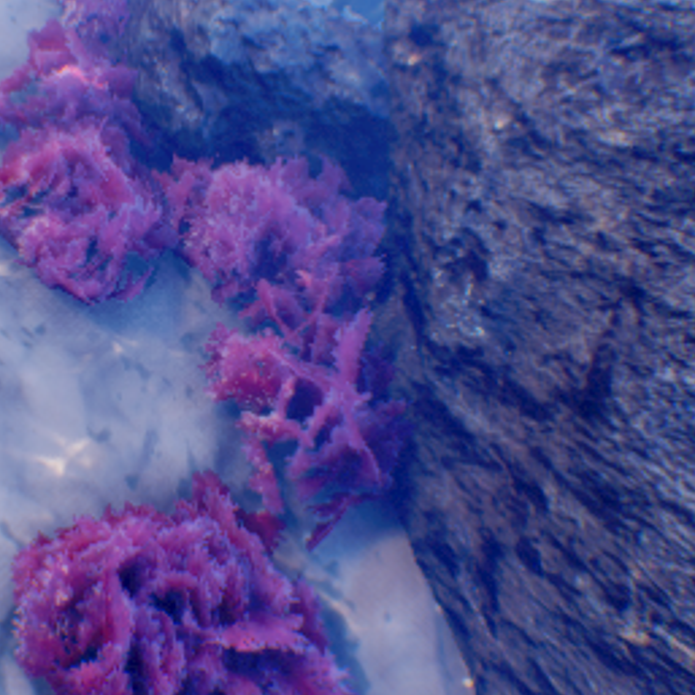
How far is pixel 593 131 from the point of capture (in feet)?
16.0

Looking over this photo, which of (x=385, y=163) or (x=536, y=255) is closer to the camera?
(x=536, y=255)

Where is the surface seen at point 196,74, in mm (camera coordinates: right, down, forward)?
(-1104, -1971, 6020)

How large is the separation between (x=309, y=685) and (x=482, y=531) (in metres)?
1.43

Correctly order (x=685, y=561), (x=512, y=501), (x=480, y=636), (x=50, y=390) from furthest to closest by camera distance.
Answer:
(x=480, y=636)
(x=512, y=501)
(x=50, y=390)
(x=685, y=561)

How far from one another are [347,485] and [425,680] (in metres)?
1.21

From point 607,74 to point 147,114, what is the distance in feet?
10.4

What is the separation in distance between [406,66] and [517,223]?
163cm

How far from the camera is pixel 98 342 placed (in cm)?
528

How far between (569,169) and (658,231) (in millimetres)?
608

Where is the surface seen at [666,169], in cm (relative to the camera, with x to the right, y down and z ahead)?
(151, -90, 466)

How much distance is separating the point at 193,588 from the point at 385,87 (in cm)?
390

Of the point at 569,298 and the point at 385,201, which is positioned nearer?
the point at 569,298

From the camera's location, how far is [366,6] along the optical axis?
1081cm

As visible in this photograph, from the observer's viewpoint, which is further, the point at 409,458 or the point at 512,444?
the point at 409,458

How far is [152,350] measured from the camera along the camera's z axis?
5.48 m

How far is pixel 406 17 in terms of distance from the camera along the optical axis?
6154 mm

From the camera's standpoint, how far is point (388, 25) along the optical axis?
21.1 feet

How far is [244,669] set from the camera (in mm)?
4458

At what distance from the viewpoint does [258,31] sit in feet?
19.4

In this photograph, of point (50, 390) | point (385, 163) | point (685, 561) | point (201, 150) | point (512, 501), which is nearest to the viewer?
point (685, 561)

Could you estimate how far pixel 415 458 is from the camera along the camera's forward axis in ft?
19.0

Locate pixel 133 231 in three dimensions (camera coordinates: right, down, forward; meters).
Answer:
(-1.38, -0.75, 5.35)
